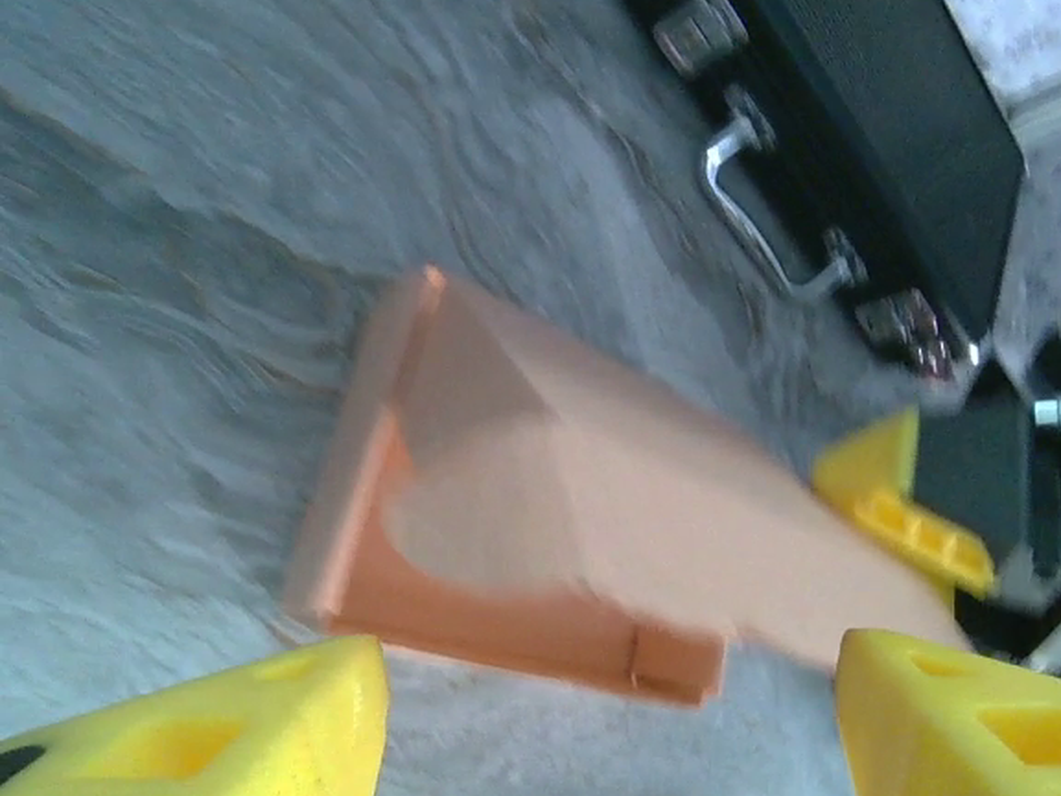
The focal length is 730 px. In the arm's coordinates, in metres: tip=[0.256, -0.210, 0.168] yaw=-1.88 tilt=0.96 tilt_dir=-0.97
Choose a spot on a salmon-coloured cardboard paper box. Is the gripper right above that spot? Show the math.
Salmon-coloured cardboard paper box: pixel (525, 509)
Going straight down, the gripper lands at: (253, 626)
Error right in the image ≈ 0.002 m
Error up in the image ≈ 0.023 m
Image right, in the arm's axes = (cos(yaw), sin(yaw)) = (cos(-1.88), sin(-1.88)) = (-0.304, -0.953)
Image up, in the arm's axes = (-sin(yaw), cos(yaw)) = (0.953, -0.304)
Move = error right × image right + error up × image up = 0.002 × (-0.304, -0.953) + 0.023 × (0.953, -0.304) = (0.021, -0.009) m
Target = tip + move = (0.256, -0.210) + (0.021, -0.009) = (0.277, -0.219) m
Length of the move = √(0.021² + (-0.009)²) = 0.023 m
Lined up (within 0.02 m)? 0.023 ≥ 0.02, so no
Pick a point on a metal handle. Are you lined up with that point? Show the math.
Metal handle: pixel (739, 137)
Going straight down, the gripper lands at: (253, 626)
Error right in the image ≈ 0.192 m
Error up in the image ≈ 0.229 m
Image right, in the arm's axes = (cos(yaw), sin(yaw)) = (cos(-1.88), sin(-1.88)) = (-0.304, -0.953)
Image up, in the arm's axes = (-sin(yaw), cos(yaw)) = (0.953, -0.304)
Move = error right × image right + error up × image up = 0.192 × (-0.304, -0.953) + 0.229 × (0.953, -0.304) = (0.160, -0.253) m
Target = tip + move = (0.256, -0.210) + (0.160, -0.253) = (0.416, -0.463) m
Length of the move = √(0.160² + (-0.253)²) = 0.299 m
Lined up (within 0.02 m)? 0.299 ≥ 0.02, so no
